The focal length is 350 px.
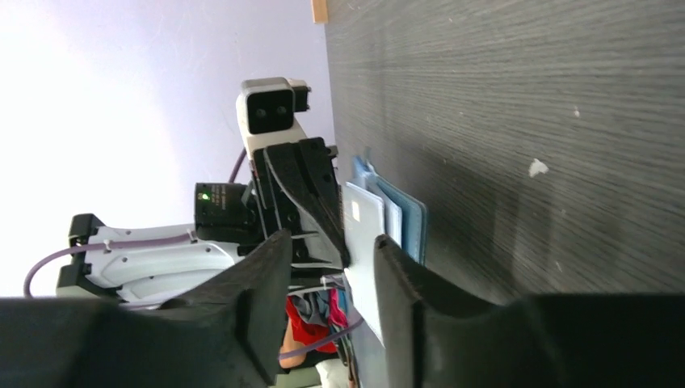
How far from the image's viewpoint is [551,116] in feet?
0.401

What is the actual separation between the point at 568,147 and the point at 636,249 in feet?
0.123

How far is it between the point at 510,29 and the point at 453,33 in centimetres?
5.0

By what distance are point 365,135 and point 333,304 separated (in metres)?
0.656

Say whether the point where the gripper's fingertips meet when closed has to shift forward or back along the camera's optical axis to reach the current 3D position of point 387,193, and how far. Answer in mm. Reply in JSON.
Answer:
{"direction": "forward", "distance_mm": 32}

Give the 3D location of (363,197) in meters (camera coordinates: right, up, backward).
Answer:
(0.014, 0.000, -0.188)

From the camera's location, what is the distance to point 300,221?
0.949 ft

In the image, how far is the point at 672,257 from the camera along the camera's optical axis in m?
0.088

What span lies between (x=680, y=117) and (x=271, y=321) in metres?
0.115

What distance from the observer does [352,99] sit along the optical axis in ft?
1.570

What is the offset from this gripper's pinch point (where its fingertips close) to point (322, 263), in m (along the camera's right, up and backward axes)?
(-0.008, -0.029, -0.103)

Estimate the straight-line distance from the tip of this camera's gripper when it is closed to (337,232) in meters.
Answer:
0.086

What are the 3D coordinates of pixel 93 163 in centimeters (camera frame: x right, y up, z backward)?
(-50.7, 7.2, -71.6)

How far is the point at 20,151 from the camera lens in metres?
0.684

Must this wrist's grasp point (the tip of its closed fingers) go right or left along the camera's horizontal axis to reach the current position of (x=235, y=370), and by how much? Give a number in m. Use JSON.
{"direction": "left", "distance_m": 0.017}

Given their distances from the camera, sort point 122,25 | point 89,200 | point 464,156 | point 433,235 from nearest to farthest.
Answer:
point 464,156, point 433,235, point 122,25, point 89,200

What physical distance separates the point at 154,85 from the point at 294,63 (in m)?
0.278

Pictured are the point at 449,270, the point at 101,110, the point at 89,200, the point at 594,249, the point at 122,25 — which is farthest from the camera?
the point at 89,200

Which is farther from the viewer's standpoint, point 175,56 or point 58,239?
point 58,239

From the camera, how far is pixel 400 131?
29.4 centimetres

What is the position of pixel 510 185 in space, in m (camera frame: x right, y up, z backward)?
(0.075, 0.006, -0.152)

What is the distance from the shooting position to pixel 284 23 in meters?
0.677

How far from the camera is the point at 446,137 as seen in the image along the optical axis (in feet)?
0.684

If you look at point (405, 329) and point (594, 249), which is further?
point (594, 249)

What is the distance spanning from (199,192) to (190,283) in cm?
17.9

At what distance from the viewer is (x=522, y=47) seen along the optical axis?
132 mm

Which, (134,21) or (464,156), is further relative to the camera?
(134,21)
